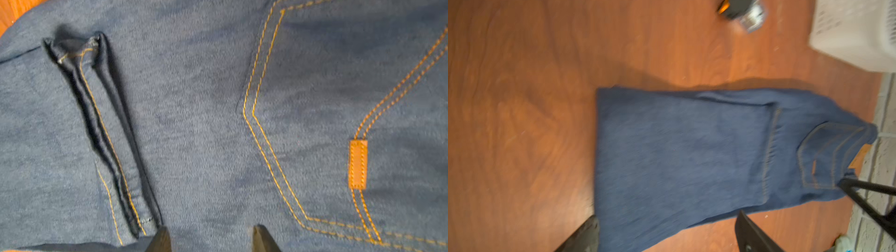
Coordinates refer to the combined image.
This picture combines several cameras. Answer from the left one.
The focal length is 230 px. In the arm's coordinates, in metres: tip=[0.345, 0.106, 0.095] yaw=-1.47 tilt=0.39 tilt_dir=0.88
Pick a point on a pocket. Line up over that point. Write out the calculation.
Pocket: at (338, 89)
Spot straight below the gripper: (236, 165)
Error right in the picture ≈ 0.059 m
Error up in the picture ≈ 0.054 m
Picture right, in the arm's axes = (cos(yaw), sin(yaw)) = (cos(-1.47), sin(-1.47)) = (0.101, -0.995)
Picture up, in the arm's axes = (-sin(yaw), cos(yaw)) = (0.995, 0.101)
Move = error right · picture right + error up · picture up = 0.059 · (0.101, -0.995) + 0.054 · (0.995, 0.101) = (0.060, -0.053) m
Target = tip + move = (0.345, 0.106) + (0.060, -0.053) = (0.405, 0.053) m
Length of the move = √(0.060² + (-0.053)²) = 0.080 m
Lined up to begin with (within 0.02 m)? 0.080 ≥ 0.02, so no
